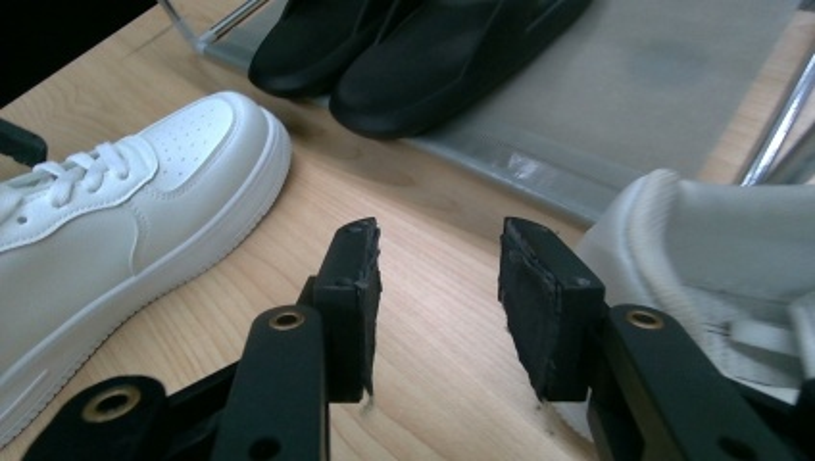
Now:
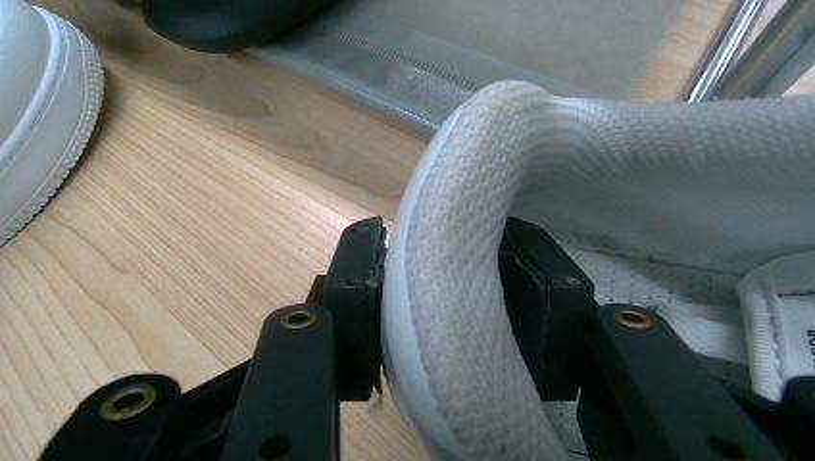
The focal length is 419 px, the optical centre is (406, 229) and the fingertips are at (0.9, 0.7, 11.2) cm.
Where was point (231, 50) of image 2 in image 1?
[388, 139]
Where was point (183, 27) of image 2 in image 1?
[363, 123]
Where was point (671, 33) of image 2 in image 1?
[723, 142]
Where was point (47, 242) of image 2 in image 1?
[243, 268]
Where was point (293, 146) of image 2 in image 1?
[434, 208]
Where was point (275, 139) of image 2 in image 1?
[420, 202]
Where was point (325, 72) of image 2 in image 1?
[461, 157]
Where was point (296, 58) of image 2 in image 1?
[438, 147]
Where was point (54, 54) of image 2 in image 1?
[270, 137]
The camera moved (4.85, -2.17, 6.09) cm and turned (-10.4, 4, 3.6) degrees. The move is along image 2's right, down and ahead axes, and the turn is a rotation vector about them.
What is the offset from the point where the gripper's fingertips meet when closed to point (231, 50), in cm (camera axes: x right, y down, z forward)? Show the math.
Match in image 1: (388, 139)
Lens distortion: small
Without the rotation = (388, 139) rotated by (10.4, -4, -3.6) degrees = (348, 57)
Shift in x = 348 - 231 = 117 px
Pixels from centre = 348 - 406 = -58 px
Depth = (focal length * move right - pixels from centre * move ahead) / shift = (419 * 4.85 - (-58) * 6.09) / 117 = (2032.15 - (-353.22)) / 117 = 2385.37 / 117 = 20.4 cm
Right of the camera = (x - centre x) * depth / focal length = (231 - 406) * 20.4 / 419 = -8.5 cm
Down from the camera = (y - centre y) * depth / focal length = (50 - 229) * 20.4 / 419 = -8.7 cm
Offset = (right, down, depth) - fingertips = (-8.5, -8.7, 20.4) - (0.9, 0.7, 11.2) = (-9.4, -9.4, 9.2) cm
Would the fingertips close on that exact spot? no
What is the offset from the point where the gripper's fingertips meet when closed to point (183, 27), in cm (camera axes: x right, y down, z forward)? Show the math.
Match in image 1: (363, 123)
Lens distortion: small
Without the rotation = (363, 123) rotated by (10.4, -4, -3.6) degrees = (320, 40)
Shift in x = 320 - 183 = 137 px
Pixels from centre = 320 - 406 = -86 px
Depth = (focal length * move right - pixels from centre * move ahead) / shift = (419 * 4.85 - (-86) * 6.09) / 137 = (2032.15 - (-523.74)) / 137 = 2555.89 / 137 = 18.7 cm
Right of the camera ≈ -10.1 cm
Down from the camera ≈ -9.1 cm
Offset = (right, down, depth) - fingertips = (-10.1, -9.1, 18.7) - (0.9, 0.7, 11.2) = (-11.0, -9.8, 7.5) cm
Would the fingertips close on that exact spot? no
